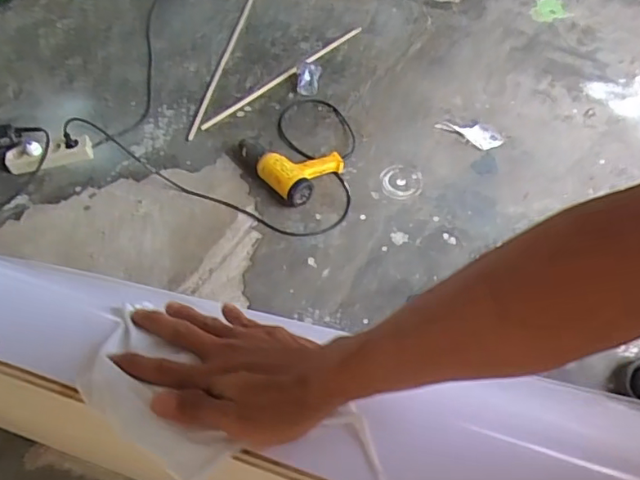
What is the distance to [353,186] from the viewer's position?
132.7cm

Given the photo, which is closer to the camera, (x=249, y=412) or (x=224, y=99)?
(x=249, y=412)

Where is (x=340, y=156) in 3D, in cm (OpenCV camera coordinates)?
(5.1, -20.7, 135.2)

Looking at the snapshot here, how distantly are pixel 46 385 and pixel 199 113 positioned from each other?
3.792ft

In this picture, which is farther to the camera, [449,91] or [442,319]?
[449,91]

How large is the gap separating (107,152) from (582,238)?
49.84 inches

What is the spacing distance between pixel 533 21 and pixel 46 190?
1.51m

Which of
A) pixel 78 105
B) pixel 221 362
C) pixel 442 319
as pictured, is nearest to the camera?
pixel 442 319

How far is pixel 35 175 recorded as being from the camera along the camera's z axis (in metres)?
1.34

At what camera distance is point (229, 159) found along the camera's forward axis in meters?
1.38

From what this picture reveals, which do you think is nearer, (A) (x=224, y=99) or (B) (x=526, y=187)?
(B) (x=526, y=187)

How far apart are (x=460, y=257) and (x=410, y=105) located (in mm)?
487

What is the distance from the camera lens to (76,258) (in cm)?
123.0

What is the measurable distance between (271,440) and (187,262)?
902mm

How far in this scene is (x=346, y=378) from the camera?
377 millimetres

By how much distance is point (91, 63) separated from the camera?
5.016 feet

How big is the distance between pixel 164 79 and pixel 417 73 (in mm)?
713

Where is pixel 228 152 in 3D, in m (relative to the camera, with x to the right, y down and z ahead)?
(-0.233, -0.223, 1.392)

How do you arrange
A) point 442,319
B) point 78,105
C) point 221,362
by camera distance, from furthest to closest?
point 78,105 → point 221,362 → point 442,319

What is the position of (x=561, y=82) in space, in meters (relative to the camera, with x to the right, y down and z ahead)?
(0.701, -0.456, 1.559)

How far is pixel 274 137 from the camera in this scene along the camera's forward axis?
1.37 meters

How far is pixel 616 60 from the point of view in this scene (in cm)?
161.4

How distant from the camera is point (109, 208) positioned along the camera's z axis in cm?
130.1
